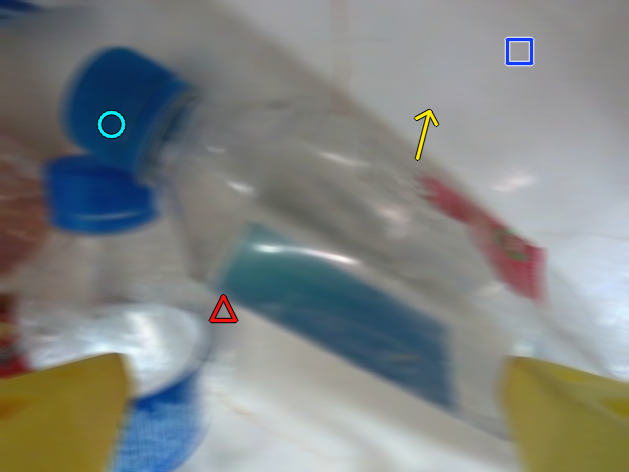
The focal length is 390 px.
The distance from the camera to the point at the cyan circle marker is 92 millimeters.
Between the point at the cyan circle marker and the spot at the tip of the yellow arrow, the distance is 92 millimeters.
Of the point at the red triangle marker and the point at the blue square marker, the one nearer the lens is the point at the blue square marker.
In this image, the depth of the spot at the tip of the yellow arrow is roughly 123 millimeters.
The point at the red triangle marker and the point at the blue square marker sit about 142 millimeters from each other.
